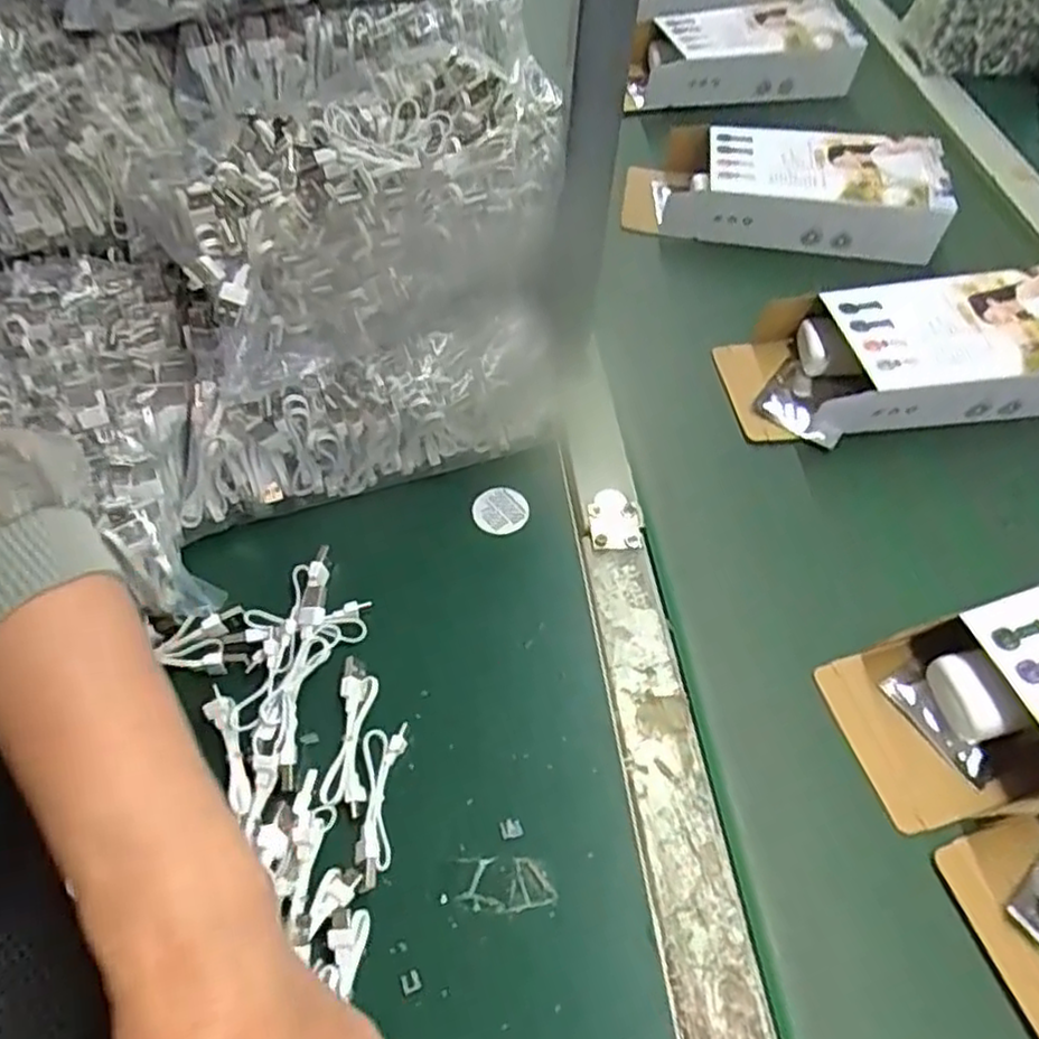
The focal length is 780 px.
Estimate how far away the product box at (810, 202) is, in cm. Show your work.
Endpoints: (625, 185), (958, 205)
True size: about 28.1 cm
Size in pixels = sqrt((958 - 625)^2 + (205 - 185)^2) = 334 px
Distance = focal length * true size / size in pixels = 780 * 28.1 / 334 = 65.6 cm
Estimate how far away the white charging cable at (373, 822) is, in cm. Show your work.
Endpoints: (378, 728), (369, 891)
True size: about 7.9 cm
Size in pixels = sqrt((378 - 369)^2 + (891 - 728)^2) = 163 px
Distance = focal length * true size / size in pixels = 780 * 7.9 / 163 = 37.8 cm
